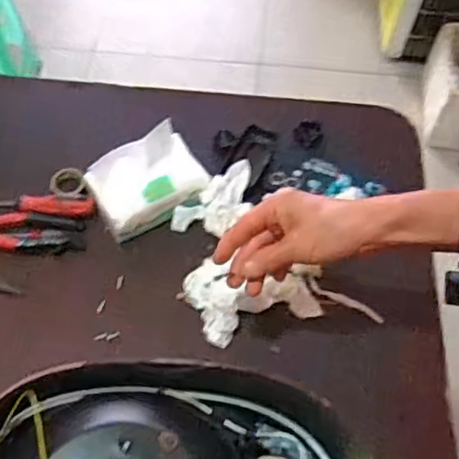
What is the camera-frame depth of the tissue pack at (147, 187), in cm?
75.2
